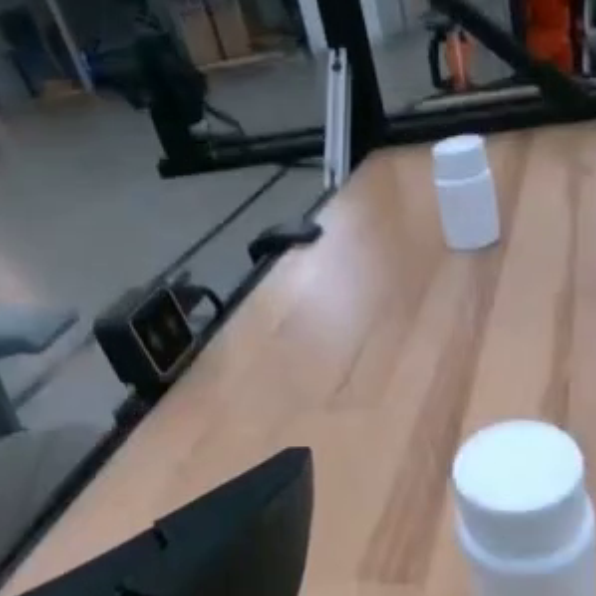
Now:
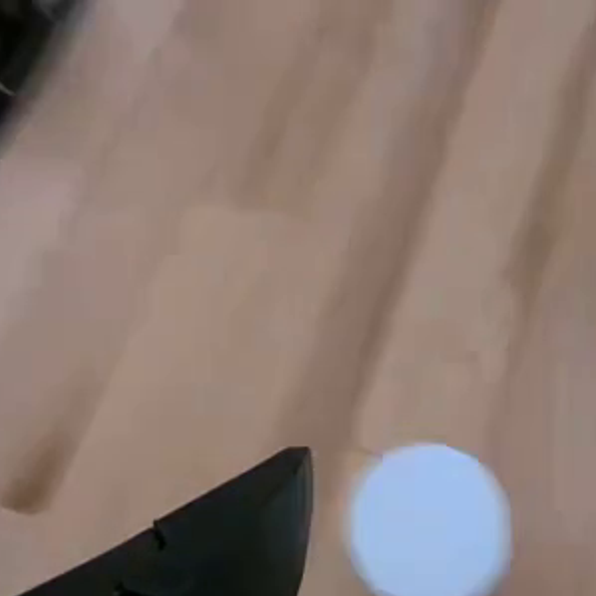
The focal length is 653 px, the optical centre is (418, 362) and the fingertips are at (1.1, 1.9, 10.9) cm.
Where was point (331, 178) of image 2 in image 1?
[397, 384]
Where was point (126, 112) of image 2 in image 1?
[244, 378]
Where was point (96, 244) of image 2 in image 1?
[221, 451]
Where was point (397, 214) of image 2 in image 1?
[451, 394]
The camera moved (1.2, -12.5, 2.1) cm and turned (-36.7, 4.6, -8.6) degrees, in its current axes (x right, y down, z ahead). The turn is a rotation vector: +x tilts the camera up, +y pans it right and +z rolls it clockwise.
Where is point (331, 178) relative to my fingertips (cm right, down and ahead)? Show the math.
In image 1: (397, 384)
Lens distortion: small
Without the rotation = (397, 384) rotated by (36.7, -4.6, 8.6) degrees = (366, -101)
Shift in y = -101 - 178 = -279 px
Pixels from centre = -101 - 362 = -463 px
Depth = (focal length * move down - pixels from centre * move ahead) / shift = (653 * (-12.5) - (-463) * 2.1) / (-279) = (-8162.5 - (-972.3)) / (-279) = -7190.2 / (-279) = 25.8 cm
Right of the camera = (x - centre x) * depth / focal length = (331 - 418) * 25.8 / 653 = -3.4 cm
Down from the camera = (y - centre y) * depth / focal length = (178 - 362) * 25.8 / 653 = -7.3 cm
From the fingertips = (right, down, depth) - fingertips = (-3.4, -7.3, 25.8) - (1.1, 1.9, 10.9) = (-4.5, -9.2, 14.9) cm
Between the fingers? no
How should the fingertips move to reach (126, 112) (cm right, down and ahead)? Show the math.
In image 1: (244, 378)
Lens distortion: small
Without the rotation = (244, 378) rotated by (36.7, -4.6, 8.6) degrees = (171, -149)
Shift in y = -149 - 112 = -261 px
Pixels from centre = -149 - 362 = -511 px
Depth = (focal length * move down - pixels from centre * move ahead) / shift = (653 * (-12.5) - (-511) * 2.1) / (-261) = (-8162.5 - (-1073.1)) / (-261) = -7089.4 / (-261) = 27.2 cm
Right of the camera ~ -12.3 cm
Down from the camera ~ -10.5 cm
From the fingertips = (right, down, depth) - fingertips = (-12.3, -10.5, 27.2) - (1.1, 1.9, 10.9) = (-13.4, -12.4, 16.3) cm
Between the fingers? no
